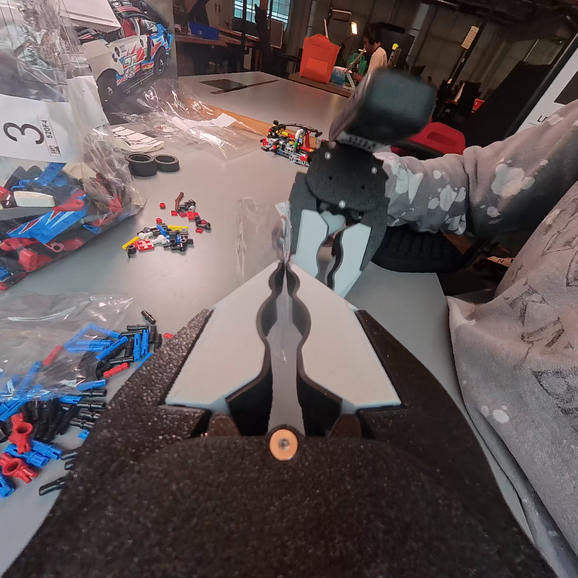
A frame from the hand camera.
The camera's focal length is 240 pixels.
What's the camera's distance to point (225,38), in centimetres?
about 324.9 centimeters
How far is point (181,52) from me, looking through this camera, in centimetres?
about 282.0 centimeters
From the camera, how far is point (108,76), in centimetres?
about 46.8 centimeters
From point (108,76), how far is point (523,300), in centimetres?
about 74.6 centimeters
Check: point (336,154) nearer than 10 centimeters to camera? (Y/N)
N
Report the depth value at point (482,118). Measure in centimetres.
about 104.2 centimeters
Let me know the depth of point (164,53). Measure in centimetres.
about 54.2 centimeters
